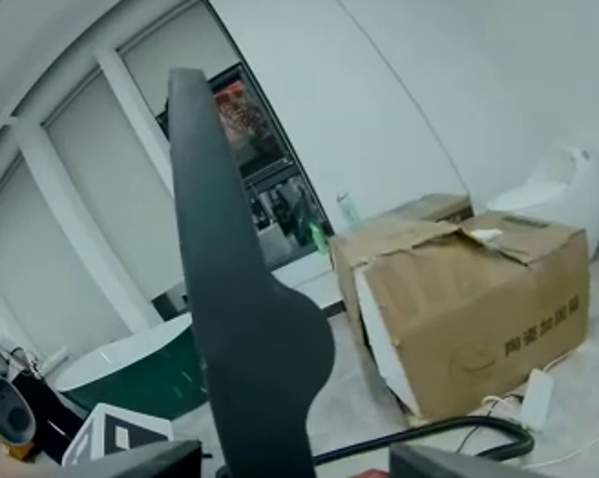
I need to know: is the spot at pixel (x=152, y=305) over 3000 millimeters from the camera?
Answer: no
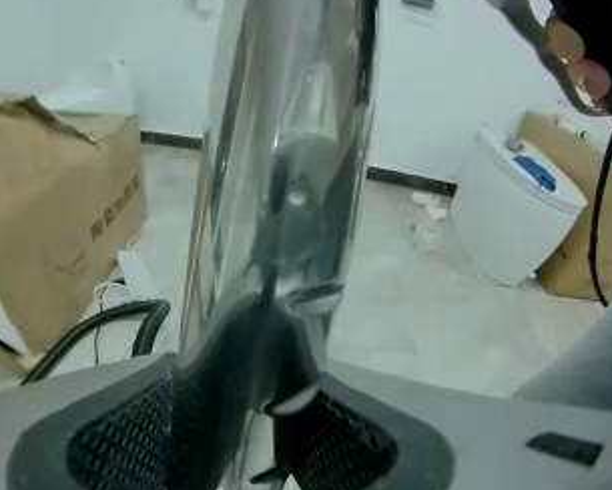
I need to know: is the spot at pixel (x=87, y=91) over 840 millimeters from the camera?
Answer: yes
